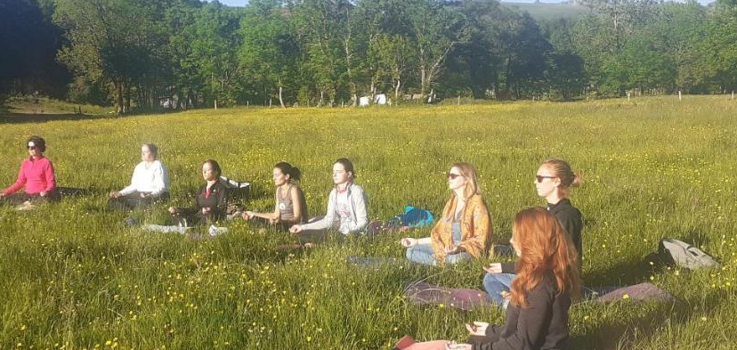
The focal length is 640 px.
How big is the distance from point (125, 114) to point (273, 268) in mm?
50653

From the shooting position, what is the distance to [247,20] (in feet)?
251

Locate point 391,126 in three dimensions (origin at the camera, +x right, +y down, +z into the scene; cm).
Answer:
(90, -194, 2641)

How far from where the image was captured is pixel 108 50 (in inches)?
2096

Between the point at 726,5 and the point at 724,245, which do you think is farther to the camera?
the point at 726,5

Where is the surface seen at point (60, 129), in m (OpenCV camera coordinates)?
(-13.54, -2.00, 27.73)

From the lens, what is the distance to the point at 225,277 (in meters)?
5.53

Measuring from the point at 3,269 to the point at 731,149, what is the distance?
15092 mm

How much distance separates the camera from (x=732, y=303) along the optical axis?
505cm

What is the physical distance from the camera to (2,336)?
4130 millimetres

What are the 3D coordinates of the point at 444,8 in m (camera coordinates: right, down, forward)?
(8.38, -18.49, 73.26)

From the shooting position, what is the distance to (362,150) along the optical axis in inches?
649

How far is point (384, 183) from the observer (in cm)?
1159

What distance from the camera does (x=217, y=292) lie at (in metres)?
5.04

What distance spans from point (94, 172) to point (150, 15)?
54.8m

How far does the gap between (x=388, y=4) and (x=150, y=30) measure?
2736 cm

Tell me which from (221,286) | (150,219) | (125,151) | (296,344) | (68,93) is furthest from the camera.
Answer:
(68,93)

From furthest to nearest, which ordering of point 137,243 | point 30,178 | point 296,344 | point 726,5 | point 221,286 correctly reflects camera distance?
point 726,5
point 30,178
point 137,243
point 221,286
point 296,344

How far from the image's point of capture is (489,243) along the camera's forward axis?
21.2 ft

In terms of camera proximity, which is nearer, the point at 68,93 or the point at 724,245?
the point at 724,245

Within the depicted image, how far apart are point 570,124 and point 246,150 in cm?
1333

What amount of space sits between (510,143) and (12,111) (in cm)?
5070

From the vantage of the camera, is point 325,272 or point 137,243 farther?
point 137,243
